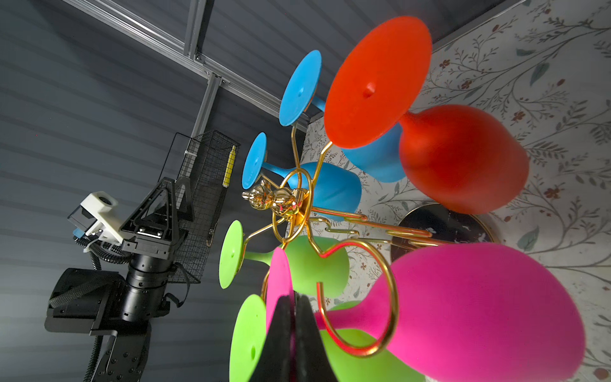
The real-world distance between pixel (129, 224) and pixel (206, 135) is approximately 48.1 centimetres.
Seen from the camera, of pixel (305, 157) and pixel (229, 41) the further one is pixel (305, 157).
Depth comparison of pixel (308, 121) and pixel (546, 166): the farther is pixel (308, 121).
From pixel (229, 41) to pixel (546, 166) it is 71.7 centimetres.
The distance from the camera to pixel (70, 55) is 55.4 centimetres.
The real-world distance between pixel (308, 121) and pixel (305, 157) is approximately 17.7 centimetres.
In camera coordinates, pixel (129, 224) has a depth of 27.3 centimetres.
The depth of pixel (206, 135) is 70.3 centimetres.
